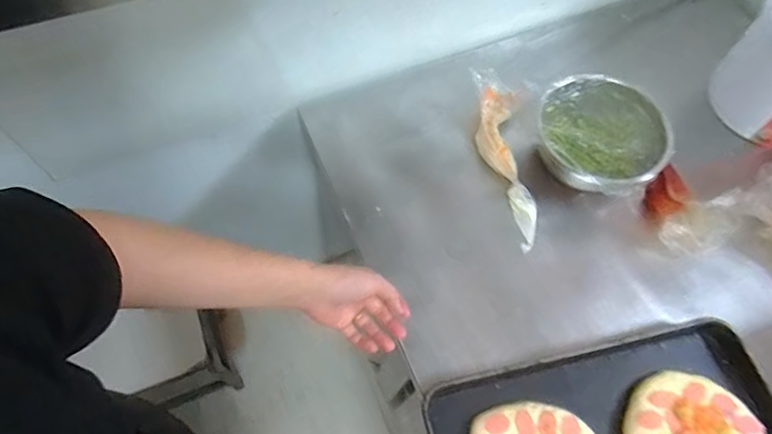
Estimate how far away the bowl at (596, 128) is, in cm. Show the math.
Opposite edges: (538, 134), (671, 134)
Actual size ≈ 18.6 cm
Apparent size = 671 − 538 = 133 px
Focal length ≈ 520 px
Distance = focal length × actual size / apparent size = 520 × 18.6 / 133 = 72.7 cm
